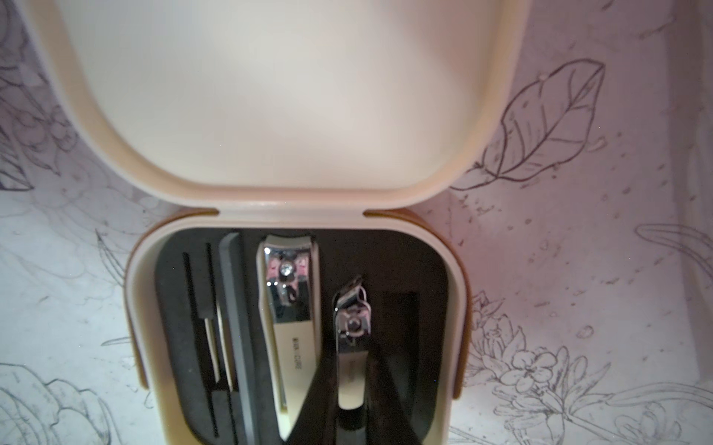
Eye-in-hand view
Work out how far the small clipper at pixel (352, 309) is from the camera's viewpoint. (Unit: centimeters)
8.3 centimetres.
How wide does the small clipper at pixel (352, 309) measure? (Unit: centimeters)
1.1 centimetres.
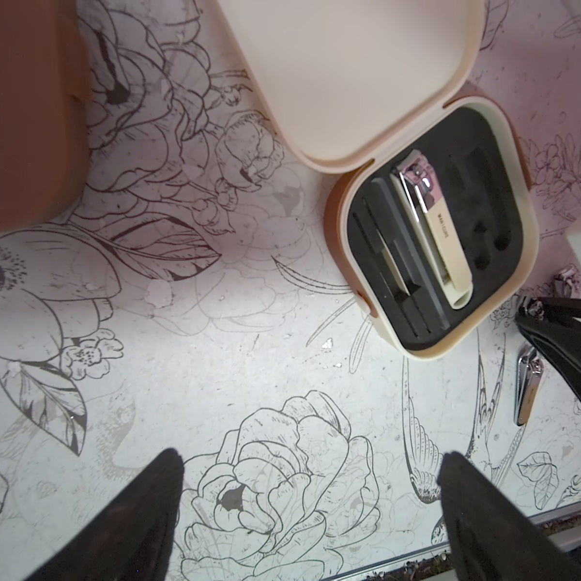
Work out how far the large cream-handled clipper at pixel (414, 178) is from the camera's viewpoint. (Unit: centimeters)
15.8 centimetres.
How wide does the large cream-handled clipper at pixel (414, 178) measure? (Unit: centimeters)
2.0 centimetres.
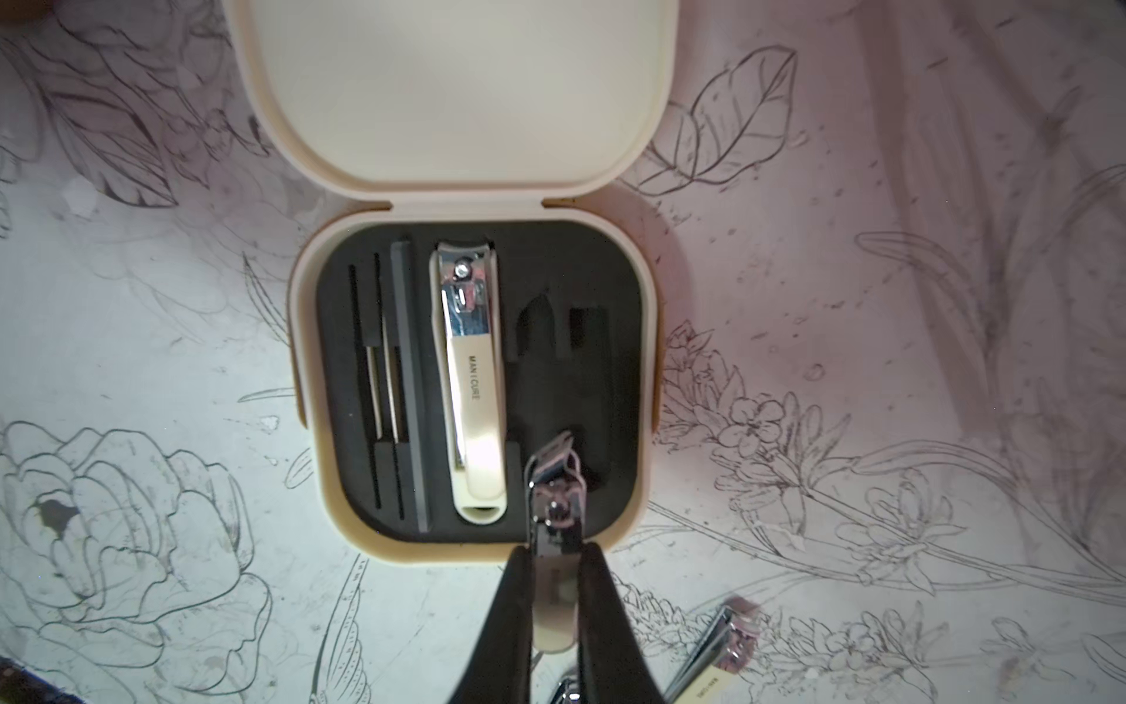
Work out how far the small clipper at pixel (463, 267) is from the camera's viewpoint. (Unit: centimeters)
11.2 centimetres.
